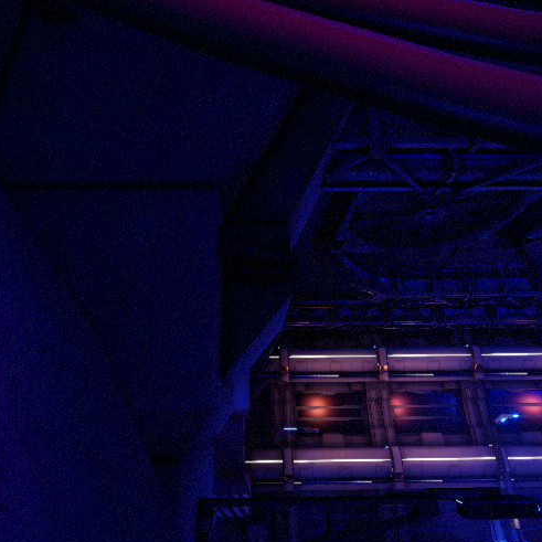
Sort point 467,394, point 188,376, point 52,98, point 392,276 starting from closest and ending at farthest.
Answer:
point 188,376 < point 52,98 < point 392,276 < point 467,394

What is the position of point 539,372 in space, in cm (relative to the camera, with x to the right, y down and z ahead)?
(1398, 525, 1917)

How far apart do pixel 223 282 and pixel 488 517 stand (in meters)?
3.27

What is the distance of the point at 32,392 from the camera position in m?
1.01

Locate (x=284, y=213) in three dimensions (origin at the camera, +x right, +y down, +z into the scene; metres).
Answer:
(0.13, -0.62, 3.72)

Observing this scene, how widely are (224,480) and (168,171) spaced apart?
542 inches

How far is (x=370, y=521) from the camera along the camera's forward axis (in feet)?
56.6

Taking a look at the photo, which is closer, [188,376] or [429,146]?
[188,376]

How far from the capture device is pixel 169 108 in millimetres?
3323

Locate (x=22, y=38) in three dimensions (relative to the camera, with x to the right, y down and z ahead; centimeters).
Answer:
(-268, -251, 361)

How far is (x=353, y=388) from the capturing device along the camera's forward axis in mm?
19046

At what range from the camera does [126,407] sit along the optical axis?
170 centimetres

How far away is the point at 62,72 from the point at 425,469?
781 inches

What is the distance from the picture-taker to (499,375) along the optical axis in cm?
1890

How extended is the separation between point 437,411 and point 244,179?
64.5 ft

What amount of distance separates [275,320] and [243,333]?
510mm

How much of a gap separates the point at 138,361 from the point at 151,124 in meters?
2.17

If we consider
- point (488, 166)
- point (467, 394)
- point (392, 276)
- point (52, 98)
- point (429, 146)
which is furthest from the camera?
point (467, 394)

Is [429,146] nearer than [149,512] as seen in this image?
No

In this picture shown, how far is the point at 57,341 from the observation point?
1345 mm

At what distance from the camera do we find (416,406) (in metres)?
19.0

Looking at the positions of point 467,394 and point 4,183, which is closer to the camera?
point 4,183

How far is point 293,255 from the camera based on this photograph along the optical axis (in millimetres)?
3438
